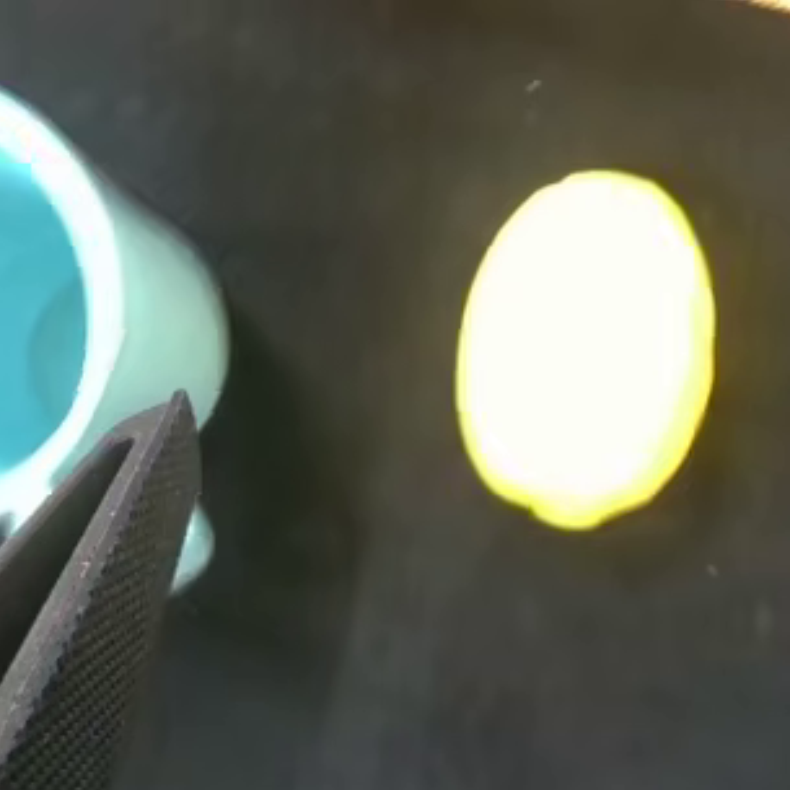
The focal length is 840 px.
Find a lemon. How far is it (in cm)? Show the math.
Pixel: (589, 345)
Endpoints: (575, 530), (596, 168)
Span in pixels = sqrt((596 - 575)^2 + (530 - 168)^2) = 363 px
Actual span ≈ 8.4 cm
Depth = focal length * actual span / span in pixels = 840 * 8.4 / 363 = 19.4 cm
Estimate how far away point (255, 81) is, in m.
0.235
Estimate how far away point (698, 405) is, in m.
0.192
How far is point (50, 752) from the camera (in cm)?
7.9
